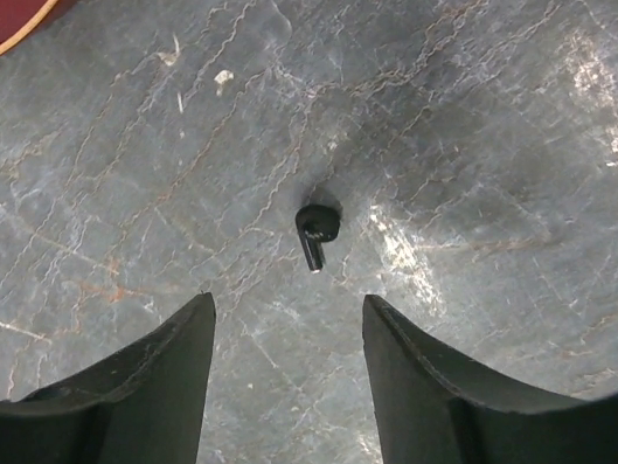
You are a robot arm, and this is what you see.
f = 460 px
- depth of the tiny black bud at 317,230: 18.0 cm
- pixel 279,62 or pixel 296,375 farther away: Pixel 296,375
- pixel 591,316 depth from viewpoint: 17.2 cm
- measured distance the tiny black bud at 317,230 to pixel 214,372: 11.5 cm
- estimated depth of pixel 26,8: 18.2 cm
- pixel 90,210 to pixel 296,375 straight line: 13.3 cm
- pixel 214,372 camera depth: 24.6 cm
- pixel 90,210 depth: 22.7 cm
